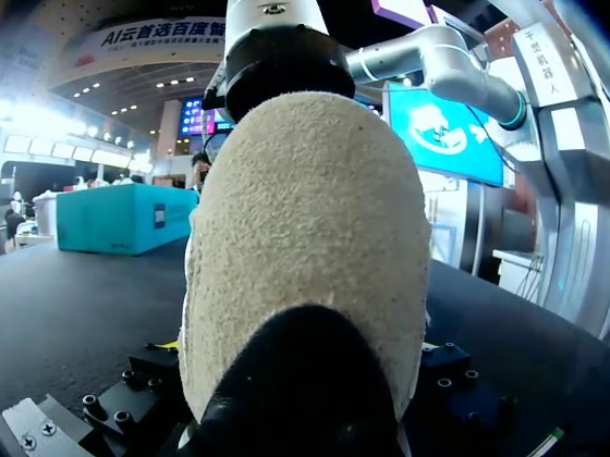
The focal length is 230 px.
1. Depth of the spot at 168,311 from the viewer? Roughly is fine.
18 centimeters
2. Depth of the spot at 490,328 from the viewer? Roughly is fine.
16 centimeters
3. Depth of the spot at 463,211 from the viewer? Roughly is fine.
171 centimeters
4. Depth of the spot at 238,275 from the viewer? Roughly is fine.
5 centimeters
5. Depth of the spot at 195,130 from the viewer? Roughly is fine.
655 centimeters
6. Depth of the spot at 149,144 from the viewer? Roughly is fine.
586 centimeters
